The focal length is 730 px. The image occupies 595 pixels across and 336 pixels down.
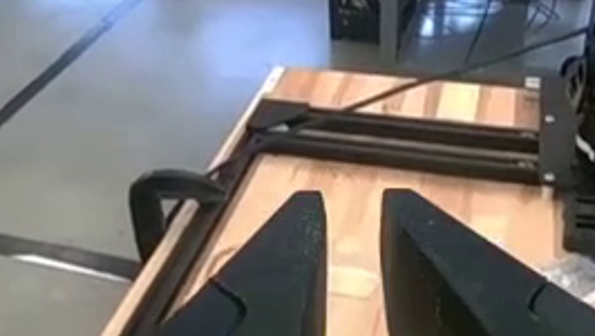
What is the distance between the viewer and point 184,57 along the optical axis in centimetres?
282.6

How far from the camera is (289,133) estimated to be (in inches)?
32.36

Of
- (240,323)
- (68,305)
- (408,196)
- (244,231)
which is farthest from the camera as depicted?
(68,305)

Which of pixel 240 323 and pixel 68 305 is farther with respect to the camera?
pixel 68 305

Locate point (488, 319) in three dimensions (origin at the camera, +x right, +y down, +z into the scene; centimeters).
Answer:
(1.8, 1.4, 6.9)

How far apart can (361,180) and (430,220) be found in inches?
26.69

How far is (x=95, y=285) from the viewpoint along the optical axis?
6.149 feet

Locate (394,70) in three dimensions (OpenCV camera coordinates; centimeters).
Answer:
(33.4, -33.8, 247.9)

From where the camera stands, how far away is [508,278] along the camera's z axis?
7.7 cm

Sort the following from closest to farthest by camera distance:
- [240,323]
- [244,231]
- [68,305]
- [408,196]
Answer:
[240,323] < [408,196] < [244,231] < [68,305]

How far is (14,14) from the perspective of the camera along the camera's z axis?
10.695 feet

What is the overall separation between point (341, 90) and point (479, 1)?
2.140 metres

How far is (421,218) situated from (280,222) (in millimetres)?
18

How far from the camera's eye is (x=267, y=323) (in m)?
0.067

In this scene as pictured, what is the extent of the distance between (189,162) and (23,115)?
717mm

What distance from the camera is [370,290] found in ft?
2.127

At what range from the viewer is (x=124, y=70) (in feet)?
9.057

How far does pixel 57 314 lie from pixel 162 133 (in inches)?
30.61

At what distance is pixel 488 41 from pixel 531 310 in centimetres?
267.2

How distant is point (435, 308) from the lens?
0.082 meters

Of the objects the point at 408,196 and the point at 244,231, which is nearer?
the point at 408,196

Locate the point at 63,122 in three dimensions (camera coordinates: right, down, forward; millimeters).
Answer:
(-813, -163, 2510)
